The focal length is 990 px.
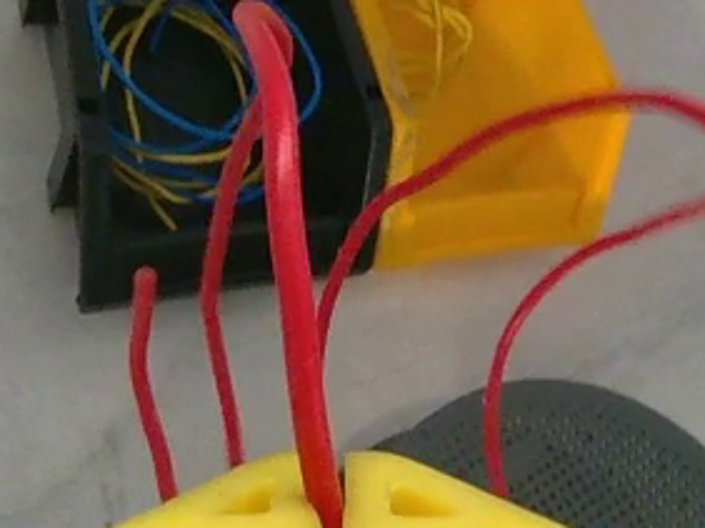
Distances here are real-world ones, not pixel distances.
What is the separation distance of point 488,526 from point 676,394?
43.4 cm

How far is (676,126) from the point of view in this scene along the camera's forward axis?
56.3 cm

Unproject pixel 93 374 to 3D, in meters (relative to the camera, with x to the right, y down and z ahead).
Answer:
(-0.099, 0.041, 0.380)

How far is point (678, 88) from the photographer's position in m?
0.576

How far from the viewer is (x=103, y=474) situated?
0.369m

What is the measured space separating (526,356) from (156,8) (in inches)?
9.07

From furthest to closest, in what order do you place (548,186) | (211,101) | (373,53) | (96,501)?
(548,186) → (211,101) → (373,53) → (96,501)

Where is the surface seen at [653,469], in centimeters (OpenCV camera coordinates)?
(11.2, 7.5, 38.0)

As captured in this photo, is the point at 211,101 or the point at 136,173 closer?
the point at 136,173

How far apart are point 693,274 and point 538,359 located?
0.116m

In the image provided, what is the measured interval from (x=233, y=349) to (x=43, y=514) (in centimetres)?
9.5

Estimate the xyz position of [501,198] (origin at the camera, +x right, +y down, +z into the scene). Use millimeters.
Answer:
(65, -29, 432)

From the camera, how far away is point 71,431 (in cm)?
37.0

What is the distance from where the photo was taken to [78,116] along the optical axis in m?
0.332

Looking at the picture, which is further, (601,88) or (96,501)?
(601,88)

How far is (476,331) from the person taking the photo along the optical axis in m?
0.456

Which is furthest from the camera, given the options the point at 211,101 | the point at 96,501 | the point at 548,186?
the point at 548,186

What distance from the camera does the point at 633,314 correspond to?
49.6 centimetres

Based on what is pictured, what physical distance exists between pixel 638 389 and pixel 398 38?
0.204 meters

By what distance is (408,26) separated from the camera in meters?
0.480

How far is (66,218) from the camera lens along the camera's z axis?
39.8 centimetres

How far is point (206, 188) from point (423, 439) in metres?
0.136
